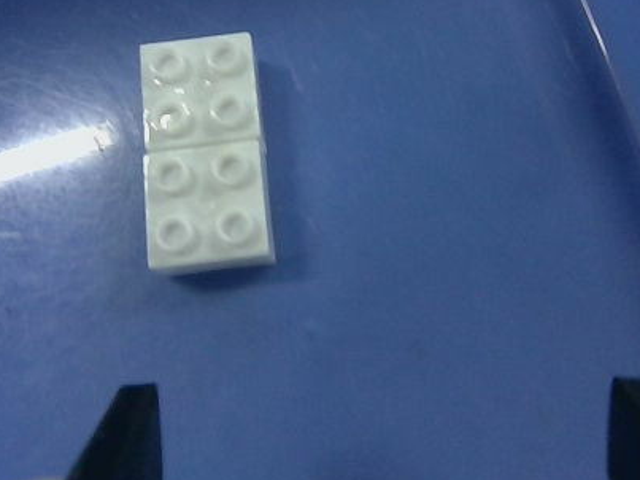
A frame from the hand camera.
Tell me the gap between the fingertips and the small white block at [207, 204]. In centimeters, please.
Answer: About 7 centimetres straight-line.
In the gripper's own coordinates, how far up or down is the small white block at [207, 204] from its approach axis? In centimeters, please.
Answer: The gripper should go 3 centimetres up.
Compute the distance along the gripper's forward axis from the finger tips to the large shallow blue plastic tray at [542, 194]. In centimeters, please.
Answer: 6 centimetres from the fingertips.
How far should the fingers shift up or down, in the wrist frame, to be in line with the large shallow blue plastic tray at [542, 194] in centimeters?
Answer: Jog 3 centimetres up.
